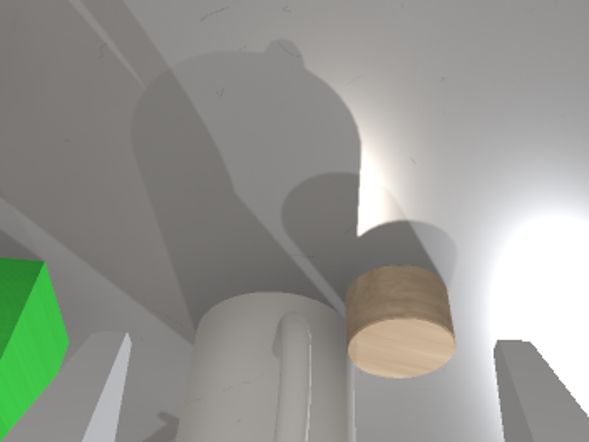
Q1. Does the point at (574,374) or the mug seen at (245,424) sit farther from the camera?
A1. the point at (574,374)

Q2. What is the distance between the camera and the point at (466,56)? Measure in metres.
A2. 0.177 meters

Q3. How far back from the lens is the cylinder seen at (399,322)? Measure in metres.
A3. 0.227 meters

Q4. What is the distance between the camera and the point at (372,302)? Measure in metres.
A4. 0.234 meters

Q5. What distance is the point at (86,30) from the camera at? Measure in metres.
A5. 0.179 meters

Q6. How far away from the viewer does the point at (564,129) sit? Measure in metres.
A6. 0.194 meters

